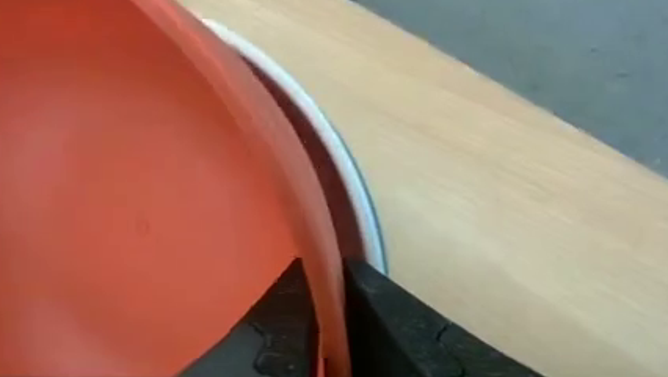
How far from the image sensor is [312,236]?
8.0cm

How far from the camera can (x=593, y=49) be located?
1120mm

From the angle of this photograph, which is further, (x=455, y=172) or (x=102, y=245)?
(x=455, y=172)

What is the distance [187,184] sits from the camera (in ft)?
0.397

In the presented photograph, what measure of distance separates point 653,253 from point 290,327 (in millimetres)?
168

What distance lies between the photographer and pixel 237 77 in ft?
0.263

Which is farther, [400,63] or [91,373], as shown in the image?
[400,63]

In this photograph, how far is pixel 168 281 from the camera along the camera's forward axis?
128 mm

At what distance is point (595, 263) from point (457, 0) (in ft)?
3.615

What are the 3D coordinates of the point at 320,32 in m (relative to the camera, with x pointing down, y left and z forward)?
(-0.071, 0.007, 0.231)

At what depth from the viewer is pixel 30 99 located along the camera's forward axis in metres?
0.123

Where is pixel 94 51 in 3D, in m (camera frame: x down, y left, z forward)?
(-0.032, 0.056, 0.112)

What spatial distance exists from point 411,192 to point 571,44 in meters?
1.075

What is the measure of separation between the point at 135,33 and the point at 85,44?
1.6 cm

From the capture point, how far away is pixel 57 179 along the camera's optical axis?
0.129 m

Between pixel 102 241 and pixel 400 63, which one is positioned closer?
pixel 102 241

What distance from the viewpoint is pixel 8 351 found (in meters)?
0.133

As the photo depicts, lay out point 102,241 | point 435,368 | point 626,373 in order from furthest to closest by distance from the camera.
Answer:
point 626,373
point 102,241
point 435,368

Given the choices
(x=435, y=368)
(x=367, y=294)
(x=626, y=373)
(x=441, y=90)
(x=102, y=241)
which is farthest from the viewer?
(x=441, y=90)

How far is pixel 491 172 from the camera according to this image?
0.677ft

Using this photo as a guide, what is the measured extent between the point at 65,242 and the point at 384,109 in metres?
0.138

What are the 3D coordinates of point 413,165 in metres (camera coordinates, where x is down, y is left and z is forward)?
(-0.009, -0.032, 0.212)

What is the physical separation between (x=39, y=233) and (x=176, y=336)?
0.048 m
